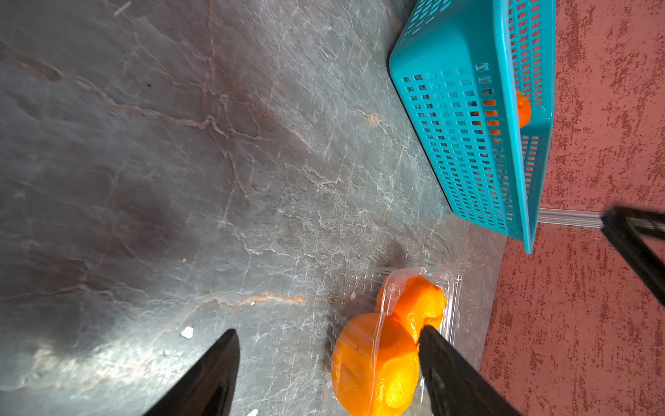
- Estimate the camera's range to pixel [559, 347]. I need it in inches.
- 23.8 in.
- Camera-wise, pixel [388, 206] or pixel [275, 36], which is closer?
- Pixel [275, 36].
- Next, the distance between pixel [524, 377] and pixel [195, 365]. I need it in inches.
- 33.9 in.
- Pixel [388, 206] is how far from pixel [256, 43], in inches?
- 7.3 in.
